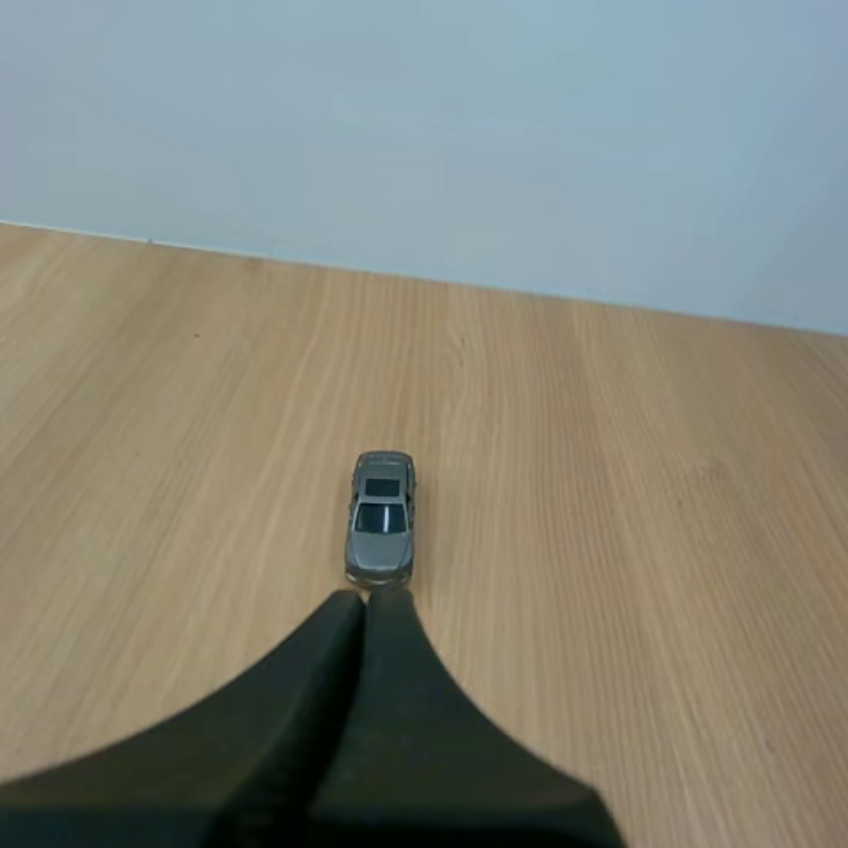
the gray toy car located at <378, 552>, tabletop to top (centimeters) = 2.1
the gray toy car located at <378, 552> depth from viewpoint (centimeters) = 25.8
